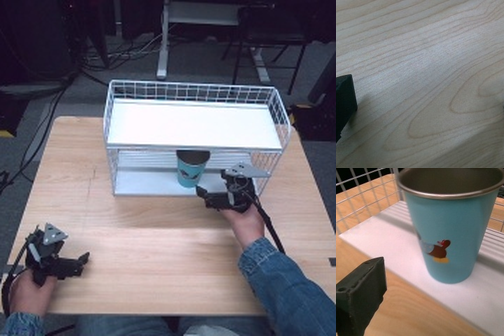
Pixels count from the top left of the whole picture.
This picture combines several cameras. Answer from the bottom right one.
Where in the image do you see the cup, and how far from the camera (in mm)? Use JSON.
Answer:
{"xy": [451, 223], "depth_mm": 117}

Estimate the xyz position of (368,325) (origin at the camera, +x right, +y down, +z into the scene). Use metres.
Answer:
(-0.057, 0.082, 0.176)

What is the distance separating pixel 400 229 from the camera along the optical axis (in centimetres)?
28.7

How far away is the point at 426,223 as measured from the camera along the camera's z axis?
125mm

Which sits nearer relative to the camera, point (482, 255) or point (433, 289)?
point (433, 289)

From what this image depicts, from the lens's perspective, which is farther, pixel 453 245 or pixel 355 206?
pixel 355 206

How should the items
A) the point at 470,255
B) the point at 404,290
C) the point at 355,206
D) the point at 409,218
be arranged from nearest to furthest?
the point at 470,255
the point at 404,290
the point at 409,218
the point at 355,206

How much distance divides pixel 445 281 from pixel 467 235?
0.08m

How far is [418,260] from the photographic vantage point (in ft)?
0.74

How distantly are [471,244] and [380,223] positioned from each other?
21.7 cm

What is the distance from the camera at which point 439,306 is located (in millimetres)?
180

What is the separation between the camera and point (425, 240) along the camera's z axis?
0.14 meters

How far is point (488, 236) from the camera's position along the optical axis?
245 millimetres

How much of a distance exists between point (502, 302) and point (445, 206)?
0.425 feet

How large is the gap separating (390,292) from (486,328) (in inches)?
4.76

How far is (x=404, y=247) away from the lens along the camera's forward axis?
9.81 inches

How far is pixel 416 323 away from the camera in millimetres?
169

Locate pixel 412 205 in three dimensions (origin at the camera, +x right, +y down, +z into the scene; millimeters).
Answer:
(-5, -37, 121)
